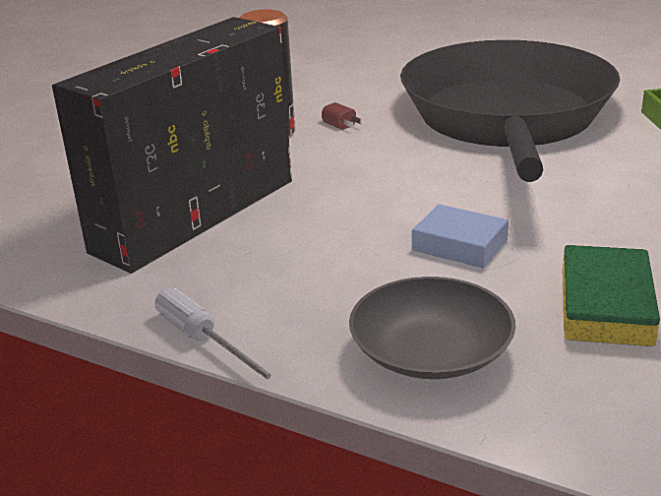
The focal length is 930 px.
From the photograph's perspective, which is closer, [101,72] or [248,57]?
[101,72]

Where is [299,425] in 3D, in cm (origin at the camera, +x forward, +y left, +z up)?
(64.9, 2.2, -12.4)

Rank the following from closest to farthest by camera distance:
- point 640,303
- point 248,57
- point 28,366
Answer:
point 640,303 → point 248,57 → point 28,366

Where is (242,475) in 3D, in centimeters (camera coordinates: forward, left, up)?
(177.4, 16.8, -43.4)

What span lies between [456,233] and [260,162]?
0.21m

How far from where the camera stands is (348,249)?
81.3 centimetres

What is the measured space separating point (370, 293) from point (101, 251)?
25.3 cm

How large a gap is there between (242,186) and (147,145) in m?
0.13

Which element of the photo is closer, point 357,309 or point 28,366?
point 357,309

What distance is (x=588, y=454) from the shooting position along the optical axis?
58.4cm

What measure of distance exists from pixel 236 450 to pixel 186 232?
1086 mm

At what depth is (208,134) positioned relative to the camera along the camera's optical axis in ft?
2.68

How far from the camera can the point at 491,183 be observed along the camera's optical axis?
0.91m

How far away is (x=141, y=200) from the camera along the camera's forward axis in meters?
0.78

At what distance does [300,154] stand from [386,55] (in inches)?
12.62

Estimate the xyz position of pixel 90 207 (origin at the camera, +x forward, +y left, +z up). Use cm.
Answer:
(78.8, 20.3, 3.5)

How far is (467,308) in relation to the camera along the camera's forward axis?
2.319 ft

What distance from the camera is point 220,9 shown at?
1.47 m

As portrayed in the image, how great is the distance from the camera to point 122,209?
2.508 feet

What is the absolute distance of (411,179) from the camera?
36.41 inches

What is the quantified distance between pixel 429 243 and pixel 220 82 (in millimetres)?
229

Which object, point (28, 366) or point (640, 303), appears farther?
point (28, 366)

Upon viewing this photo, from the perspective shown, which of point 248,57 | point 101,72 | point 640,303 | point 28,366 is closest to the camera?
point 640,303
